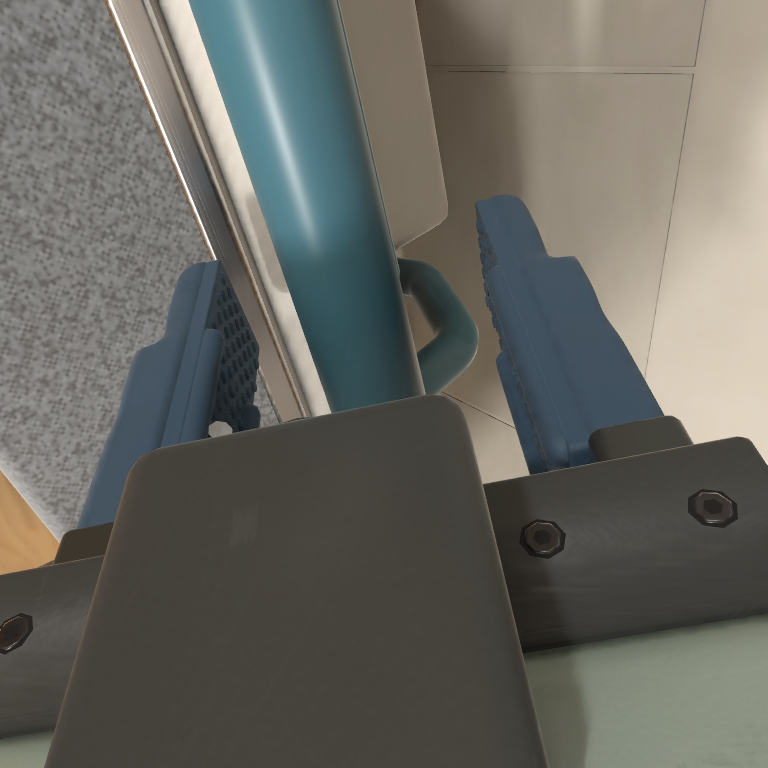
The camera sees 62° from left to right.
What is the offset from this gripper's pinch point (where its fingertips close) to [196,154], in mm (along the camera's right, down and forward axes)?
(-41, -32, 4)

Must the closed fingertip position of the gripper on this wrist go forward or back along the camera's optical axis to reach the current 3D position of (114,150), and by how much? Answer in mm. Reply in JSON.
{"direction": "forward", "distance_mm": 241}

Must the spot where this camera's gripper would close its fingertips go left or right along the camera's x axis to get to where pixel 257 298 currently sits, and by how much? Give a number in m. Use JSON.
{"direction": "left", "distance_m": 0.031}

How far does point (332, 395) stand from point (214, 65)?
2.56 inches

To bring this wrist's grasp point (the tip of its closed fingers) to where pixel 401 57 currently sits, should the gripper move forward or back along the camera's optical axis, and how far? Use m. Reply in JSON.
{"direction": "forward", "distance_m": 0.235}

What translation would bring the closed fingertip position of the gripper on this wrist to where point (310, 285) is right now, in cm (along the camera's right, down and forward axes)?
(-0.7, 0.7, -3.9)

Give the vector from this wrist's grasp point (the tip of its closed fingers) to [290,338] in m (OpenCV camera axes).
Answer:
(-0.023, 0.012, 0.040)

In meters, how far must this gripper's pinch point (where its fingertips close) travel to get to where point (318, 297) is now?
0.039

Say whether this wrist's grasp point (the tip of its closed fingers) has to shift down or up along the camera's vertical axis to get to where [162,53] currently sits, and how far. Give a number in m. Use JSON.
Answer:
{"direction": "up", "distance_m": 0.050}

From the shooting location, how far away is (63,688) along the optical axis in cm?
6.7

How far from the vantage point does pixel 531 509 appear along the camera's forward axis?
7.1cm

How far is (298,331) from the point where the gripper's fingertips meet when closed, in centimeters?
4.2

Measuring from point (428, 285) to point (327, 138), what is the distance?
1.031ft

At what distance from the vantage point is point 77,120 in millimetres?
379

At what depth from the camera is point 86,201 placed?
0.397 m

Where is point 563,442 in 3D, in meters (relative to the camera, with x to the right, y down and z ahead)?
(0.025, 0.008, 0.091)

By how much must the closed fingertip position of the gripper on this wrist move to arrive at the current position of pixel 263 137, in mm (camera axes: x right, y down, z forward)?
(-13, -14, -55)

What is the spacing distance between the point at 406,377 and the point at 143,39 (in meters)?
0.097

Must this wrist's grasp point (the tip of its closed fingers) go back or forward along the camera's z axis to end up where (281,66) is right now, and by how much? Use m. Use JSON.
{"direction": "back", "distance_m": 0.062}

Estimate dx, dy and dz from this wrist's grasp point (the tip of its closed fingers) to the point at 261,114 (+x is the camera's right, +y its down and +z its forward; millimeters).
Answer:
(-13, -16, -57)
